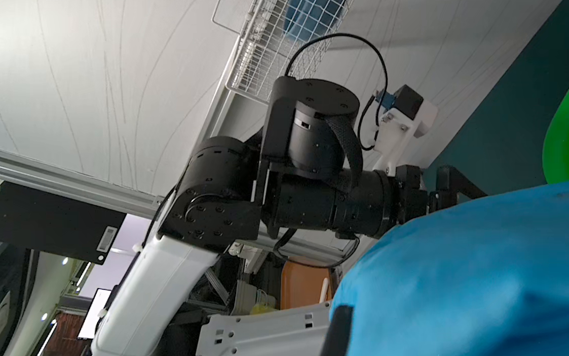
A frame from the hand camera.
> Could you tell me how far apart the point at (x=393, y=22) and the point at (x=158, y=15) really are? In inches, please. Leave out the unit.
14.1
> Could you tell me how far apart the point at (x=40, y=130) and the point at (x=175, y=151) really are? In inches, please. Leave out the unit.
8.6
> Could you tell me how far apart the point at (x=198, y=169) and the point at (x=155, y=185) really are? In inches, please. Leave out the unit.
19.5
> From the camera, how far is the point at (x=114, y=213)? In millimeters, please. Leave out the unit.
905
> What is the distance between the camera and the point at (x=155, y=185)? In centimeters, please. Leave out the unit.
73.2
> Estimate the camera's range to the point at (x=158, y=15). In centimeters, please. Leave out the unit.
52.2
